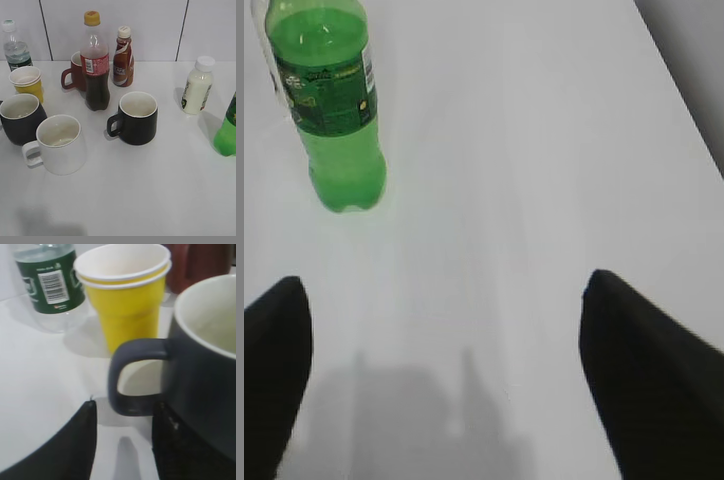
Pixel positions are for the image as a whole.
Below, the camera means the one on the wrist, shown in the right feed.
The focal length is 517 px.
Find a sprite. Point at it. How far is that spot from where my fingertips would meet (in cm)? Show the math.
Where the fingertips would meet: pixel (449, 315), depth ≈ 12.1 cm
Sprite: pixel (328, 100), depth ≈ 30.2 cm
Forward = object depth - fingertip depth = 30.2 - 12.1 = 18.1 cm
Right of the fingertips ≈ -7.2 cm
Down from the fingertips ≈ -8.8 cm
Distance = sqrt(forward^2 + right^2 + down^2) = sqrt(18.1^2 + (-7.2)^2 + (-8.8)^2) = 21.4 cm
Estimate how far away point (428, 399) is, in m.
0.33
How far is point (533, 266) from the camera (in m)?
0.39
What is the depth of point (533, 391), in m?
0.33
